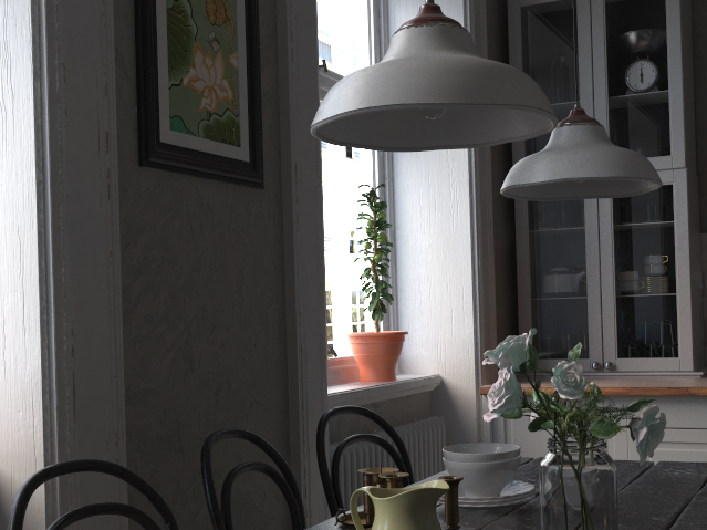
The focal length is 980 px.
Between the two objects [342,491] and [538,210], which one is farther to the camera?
[538,210]

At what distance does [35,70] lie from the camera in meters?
2.06

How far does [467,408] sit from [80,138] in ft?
8.35

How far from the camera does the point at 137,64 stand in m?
2.34

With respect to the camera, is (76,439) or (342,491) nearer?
(76,439)

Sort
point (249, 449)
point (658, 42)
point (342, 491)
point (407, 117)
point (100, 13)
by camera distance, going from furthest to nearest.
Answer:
point (658, 42), point (342, 491), point (249, 449), point (100, 13), point (407, 117)

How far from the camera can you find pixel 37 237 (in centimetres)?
204

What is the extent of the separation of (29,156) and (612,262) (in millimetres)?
3003

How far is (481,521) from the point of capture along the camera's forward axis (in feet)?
6.74

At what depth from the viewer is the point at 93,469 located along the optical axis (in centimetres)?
191

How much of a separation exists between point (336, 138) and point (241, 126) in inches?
45.0

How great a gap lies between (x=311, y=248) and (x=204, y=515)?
88 cm

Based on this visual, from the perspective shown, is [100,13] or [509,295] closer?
[100,13]

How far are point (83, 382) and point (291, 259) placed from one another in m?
0.91

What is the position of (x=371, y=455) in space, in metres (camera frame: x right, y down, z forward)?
(0.07, 0.70, 3.57)

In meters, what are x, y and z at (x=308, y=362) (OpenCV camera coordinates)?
(-0.13, 0.29, 2.92)

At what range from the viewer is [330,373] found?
12.6 feet

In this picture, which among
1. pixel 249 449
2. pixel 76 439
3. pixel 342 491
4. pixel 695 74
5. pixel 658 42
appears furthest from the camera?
pixel 695 74

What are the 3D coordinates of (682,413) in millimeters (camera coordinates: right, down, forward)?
(1310, 590, 3821)

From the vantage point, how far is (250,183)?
2730 mm

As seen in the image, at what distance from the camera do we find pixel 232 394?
262cm

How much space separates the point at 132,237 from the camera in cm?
230

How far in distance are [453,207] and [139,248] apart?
2.22m
